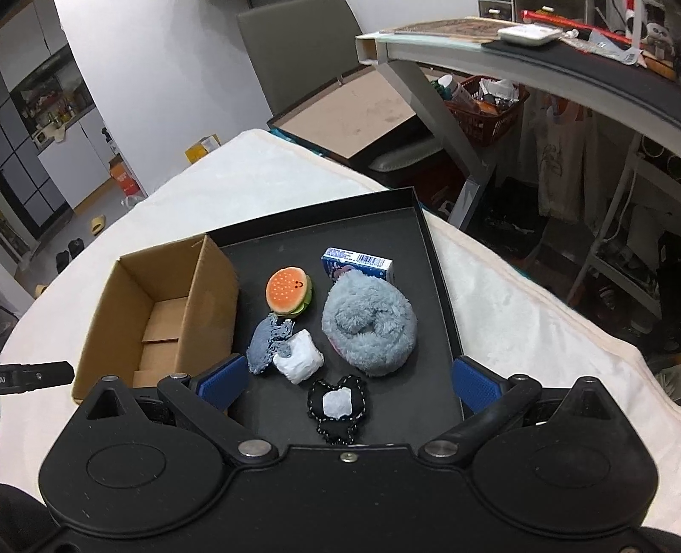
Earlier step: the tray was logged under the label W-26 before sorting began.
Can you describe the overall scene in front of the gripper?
A black tray and a brown cardboard box sit on a table with a white cloth, in a cluttered room. The tray holds a toy burger, a fluffy grey-blue item, a small blue and white box and a few small fabric pieces. A grey chair and a desk stand behind the table.
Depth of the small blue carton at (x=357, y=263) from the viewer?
Roughly 12.4 in
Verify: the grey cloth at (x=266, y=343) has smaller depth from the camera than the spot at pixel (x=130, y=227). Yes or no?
Yes
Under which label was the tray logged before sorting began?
W-26
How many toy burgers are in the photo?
One
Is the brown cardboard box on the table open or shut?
Open
